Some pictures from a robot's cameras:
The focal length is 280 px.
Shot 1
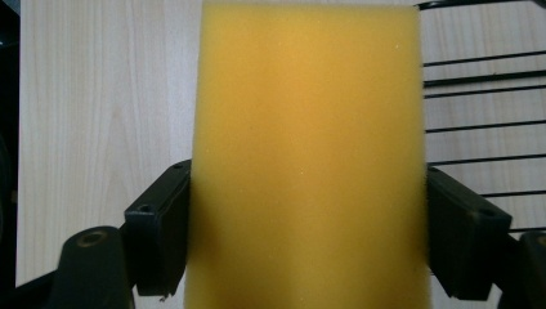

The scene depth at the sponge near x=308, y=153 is 68 millimeters.
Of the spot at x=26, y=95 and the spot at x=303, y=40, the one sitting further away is the spot at x=26, y=95.
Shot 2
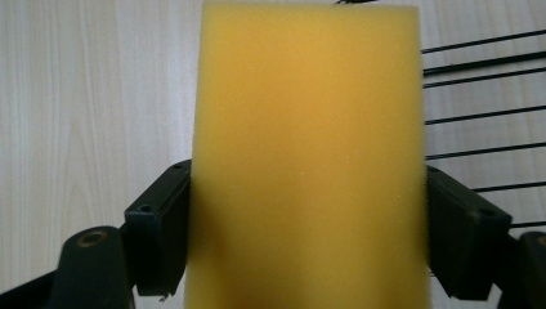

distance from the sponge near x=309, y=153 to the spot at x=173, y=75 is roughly 153 millimeters
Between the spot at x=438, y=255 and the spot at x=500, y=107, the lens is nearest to the spot at x=438, y=255.
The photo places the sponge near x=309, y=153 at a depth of 68 millimeters.
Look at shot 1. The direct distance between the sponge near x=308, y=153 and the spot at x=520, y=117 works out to 184 millimeters.
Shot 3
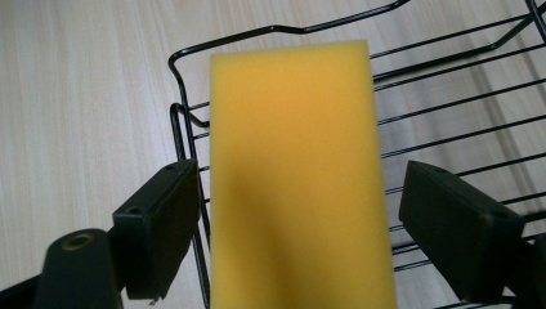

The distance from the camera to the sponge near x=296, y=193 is 108 millimeters.
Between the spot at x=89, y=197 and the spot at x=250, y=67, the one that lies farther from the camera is the spot at x=89, y=197.
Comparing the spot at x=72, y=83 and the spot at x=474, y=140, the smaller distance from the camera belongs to the spot at x=474, y=140.
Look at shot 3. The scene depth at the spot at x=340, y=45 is 117 millimeters.
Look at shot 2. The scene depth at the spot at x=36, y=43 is 204 millimeters.
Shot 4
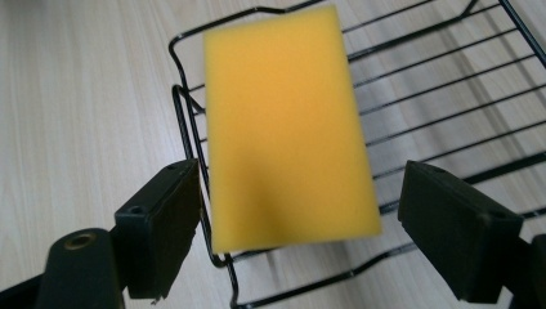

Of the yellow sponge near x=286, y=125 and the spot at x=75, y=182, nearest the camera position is the yellow sponge near x=286, y=125.
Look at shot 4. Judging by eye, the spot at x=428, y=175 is 76 millimeters from the camera.
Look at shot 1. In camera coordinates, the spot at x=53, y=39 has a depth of 200 millimeters.
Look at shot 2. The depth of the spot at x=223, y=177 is 69 millimeters.
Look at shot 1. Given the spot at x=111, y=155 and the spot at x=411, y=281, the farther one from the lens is the spot at x=111, y=155.
